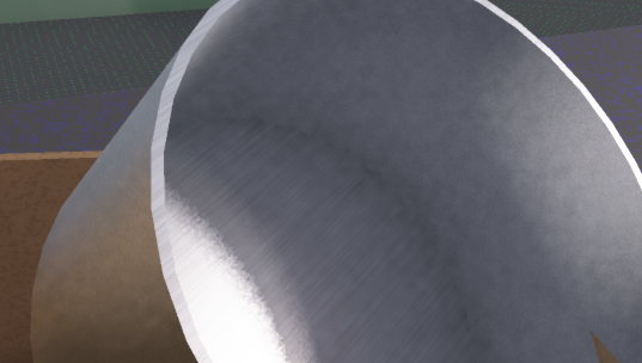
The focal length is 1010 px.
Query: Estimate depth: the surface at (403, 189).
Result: about 0.379 meters
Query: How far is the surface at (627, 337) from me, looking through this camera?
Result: about 0.310 meters
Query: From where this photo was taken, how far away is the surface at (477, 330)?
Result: about 0.371 meters
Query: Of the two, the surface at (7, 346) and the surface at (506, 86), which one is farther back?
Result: the surface at (7, 346)
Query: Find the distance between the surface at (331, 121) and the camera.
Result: about 0.364 meters
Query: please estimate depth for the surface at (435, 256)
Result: about 0.380 meters
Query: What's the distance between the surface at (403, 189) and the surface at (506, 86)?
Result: about 0.067 meters
